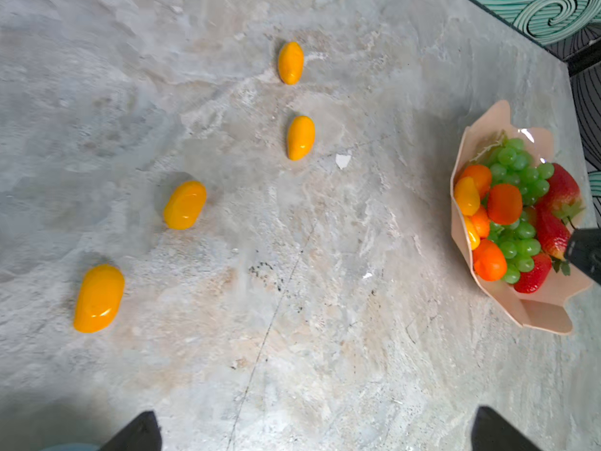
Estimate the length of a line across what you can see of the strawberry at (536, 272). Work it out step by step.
True size: about 5.3 cm
Edge pixels: (522, 292), (548, 255)
Size in the image = sqrt((548 - 522)^2 + (292 - 255)^2) = 45 px
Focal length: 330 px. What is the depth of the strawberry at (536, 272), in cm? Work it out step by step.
Distance = focal length * true size / size in the image = 330 * 5.3 / 45 = 38.9 cm
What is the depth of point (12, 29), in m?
0.220
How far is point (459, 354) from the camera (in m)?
0.363
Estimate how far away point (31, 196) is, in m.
0.209
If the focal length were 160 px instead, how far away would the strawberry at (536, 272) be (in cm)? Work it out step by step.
Distance = focal length * true size / size in the image = 160 * 5.3 / 45 = 18.8 cm
